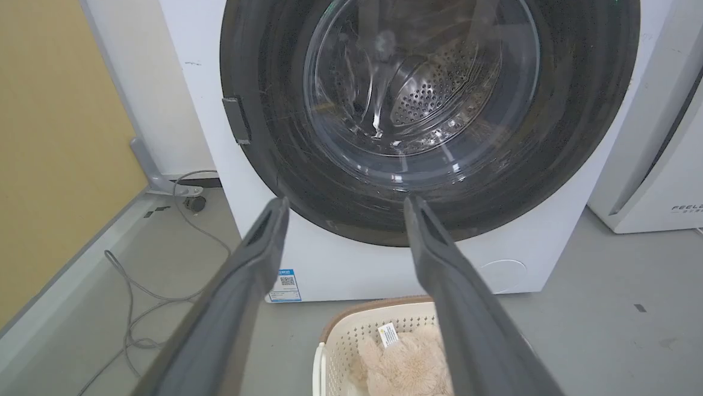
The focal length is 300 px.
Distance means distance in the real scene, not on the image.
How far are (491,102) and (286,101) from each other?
0.997ft

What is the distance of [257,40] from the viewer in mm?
326

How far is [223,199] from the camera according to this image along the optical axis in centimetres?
105.9

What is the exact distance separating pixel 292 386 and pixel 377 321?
21.1 centimetres

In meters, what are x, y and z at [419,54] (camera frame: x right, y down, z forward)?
(0.093, -0.197, 0.395)

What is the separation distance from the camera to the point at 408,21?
1.182 feet

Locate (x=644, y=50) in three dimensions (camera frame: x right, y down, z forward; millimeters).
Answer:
(369, -185, 339)

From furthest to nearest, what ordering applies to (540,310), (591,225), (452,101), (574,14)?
(591,225)
(540,310)
(452,101)
(574,14)

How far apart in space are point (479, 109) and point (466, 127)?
3.3 cm

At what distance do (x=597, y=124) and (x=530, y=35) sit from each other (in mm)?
141

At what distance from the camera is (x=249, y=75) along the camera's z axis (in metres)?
0.345

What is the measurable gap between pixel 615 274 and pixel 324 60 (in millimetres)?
824

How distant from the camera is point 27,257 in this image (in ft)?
2.124

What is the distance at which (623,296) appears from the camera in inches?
25.04

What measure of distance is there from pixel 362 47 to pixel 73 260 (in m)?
0.921

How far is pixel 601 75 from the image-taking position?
32.8 centimetres

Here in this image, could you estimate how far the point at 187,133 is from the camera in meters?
0.993

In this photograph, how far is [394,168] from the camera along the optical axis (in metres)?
0.486

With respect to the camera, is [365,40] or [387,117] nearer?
[365,40]

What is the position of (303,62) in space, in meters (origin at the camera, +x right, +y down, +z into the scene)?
(-0.062, -0.175, 0.374)

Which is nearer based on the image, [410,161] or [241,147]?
[241,147]

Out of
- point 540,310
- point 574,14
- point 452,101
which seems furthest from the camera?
point 540,310

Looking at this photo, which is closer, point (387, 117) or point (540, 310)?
point (387, 117)
